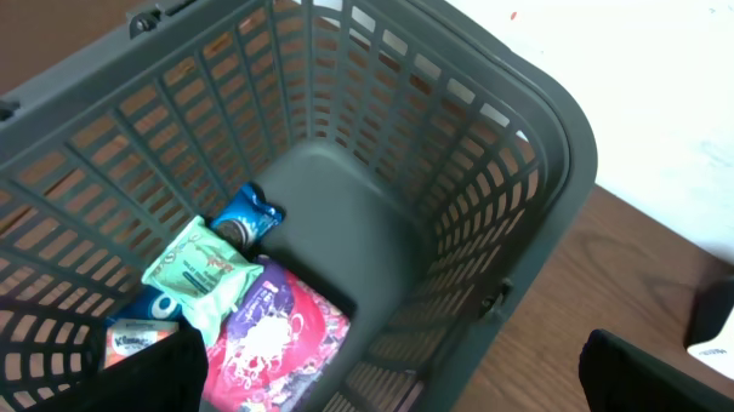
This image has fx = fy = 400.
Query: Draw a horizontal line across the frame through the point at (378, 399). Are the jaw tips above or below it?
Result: above
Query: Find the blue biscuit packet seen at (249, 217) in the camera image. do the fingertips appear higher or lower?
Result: lower
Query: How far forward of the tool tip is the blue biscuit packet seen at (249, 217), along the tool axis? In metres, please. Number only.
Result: 0.320
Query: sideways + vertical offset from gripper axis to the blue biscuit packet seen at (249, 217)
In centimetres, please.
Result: left: 15.8; down: 12.8
